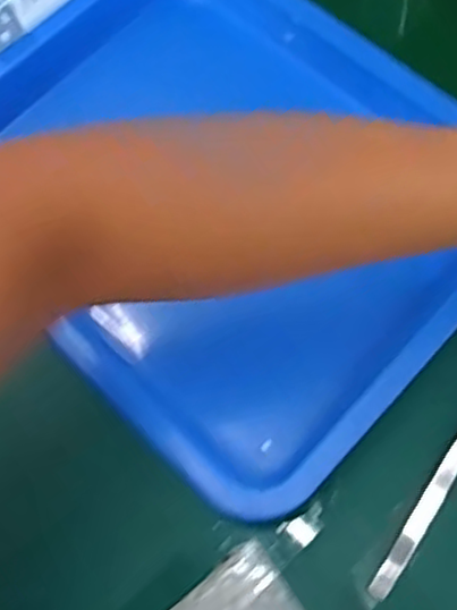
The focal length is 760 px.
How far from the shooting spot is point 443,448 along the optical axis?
40.0 centimetres

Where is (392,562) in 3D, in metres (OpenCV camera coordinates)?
(0.084, 0.131, 0.388)

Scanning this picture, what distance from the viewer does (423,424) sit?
1.332 ft

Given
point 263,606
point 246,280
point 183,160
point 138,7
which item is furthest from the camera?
point 138,7

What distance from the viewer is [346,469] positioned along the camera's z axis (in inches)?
15.97

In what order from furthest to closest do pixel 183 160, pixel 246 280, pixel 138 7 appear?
pixel 138 7
pixel 246 280
pixel 183 160

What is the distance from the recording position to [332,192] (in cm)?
29.6

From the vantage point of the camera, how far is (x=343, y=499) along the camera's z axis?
15.79 inches

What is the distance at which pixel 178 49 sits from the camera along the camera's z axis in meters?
0.521

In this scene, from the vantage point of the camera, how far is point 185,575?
403 mm

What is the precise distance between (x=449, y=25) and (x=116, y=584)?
778 millimetres

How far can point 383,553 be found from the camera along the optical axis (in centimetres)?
39.0

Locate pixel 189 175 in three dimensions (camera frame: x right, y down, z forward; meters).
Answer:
(-0.015, -0.050, 0.293)

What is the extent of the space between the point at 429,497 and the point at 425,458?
0.065ft

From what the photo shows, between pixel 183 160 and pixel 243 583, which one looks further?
pixel 243 583

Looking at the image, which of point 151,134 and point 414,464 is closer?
point 151,134

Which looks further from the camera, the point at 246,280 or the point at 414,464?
the point at 414,464

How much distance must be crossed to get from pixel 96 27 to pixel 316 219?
287mm

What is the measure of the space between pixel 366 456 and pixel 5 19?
34.8cm

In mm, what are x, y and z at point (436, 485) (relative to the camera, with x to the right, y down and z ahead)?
(110, 95, 397)

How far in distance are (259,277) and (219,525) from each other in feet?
0.501

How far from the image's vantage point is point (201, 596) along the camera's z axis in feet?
1.311

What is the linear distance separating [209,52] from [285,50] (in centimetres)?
5.4
